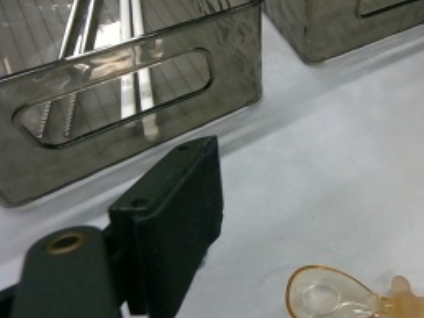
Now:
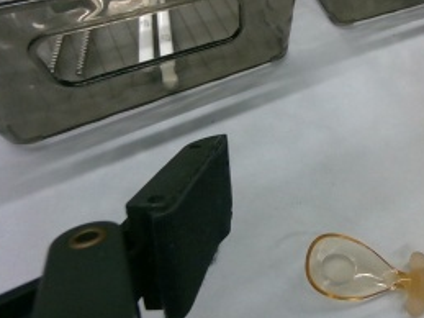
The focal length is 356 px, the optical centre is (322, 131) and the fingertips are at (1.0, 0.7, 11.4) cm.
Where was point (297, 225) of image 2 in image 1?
[279, 260]
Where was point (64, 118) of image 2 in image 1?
[53, 179]
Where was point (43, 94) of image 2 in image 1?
[31, 158]
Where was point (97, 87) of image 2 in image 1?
[83, 146]
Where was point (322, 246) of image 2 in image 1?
[302, 278]
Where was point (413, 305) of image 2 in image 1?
out of view
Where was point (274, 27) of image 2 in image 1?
[247, 72]
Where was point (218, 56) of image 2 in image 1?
[196, 106]
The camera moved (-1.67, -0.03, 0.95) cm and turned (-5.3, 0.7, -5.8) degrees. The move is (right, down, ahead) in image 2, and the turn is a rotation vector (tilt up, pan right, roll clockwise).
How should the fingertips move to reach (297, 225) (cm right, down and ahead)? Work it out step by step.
Match in image 1: (279, 260)
Lens distortion: small
Without the rotation = (279, 260) rotated by (5.3, -0.7, 5.8) degrees = (265, 219)
Disparity in x = 265 - 297 = -32 px
Pixels from centre = 265 - 322 = -57 px
Depth = (focal length * move right - pixels from centre * move ahead) / disparity = (356 * (-1.67) - (-57) * 0.95) / (-32) = (-594.52 - (-54.15)) / (-32) = -540.37 / (-32) = 16.9 cm
Right of the camera = (x - centre x) * depth / focal length = (297 - 322) * 16.9 / 356 = -1.2 cm
Down from the camera = (y - centre y) * depth / focal length = (225 - 131) * 16.9 / 356 = 4.5 cm
From the fingertips = (right, down, depth) - fingertips = (-1.2, 4.5, 16.9) - (1.0, 0.7, 11.4) = (-2.2, 3.8, 5.5) cm
Is that point where the fingertips would close? no
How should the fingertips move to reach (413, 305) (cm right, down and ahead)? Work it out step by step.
Match in image 1: out of view, so can't triangulate
Depth by eye ~ 15.4 cm
Right of the camera = (x - centre x) * depth / focal length = (413 - 322) * 15.4 / 356 = 3.9 cm
Down from the camera = (y - centre y) * depth / focal length = (305 - 131) * 15.4 / 356 = 7.5 cm
From the fingertips = (right, down, depth) - fingertips = (3.9, 7.5, 15.4) - (1.0, 0.7, 11.4) = (2.9, 6.8, 4.0) cm
Is that point where the fingertips would close? no
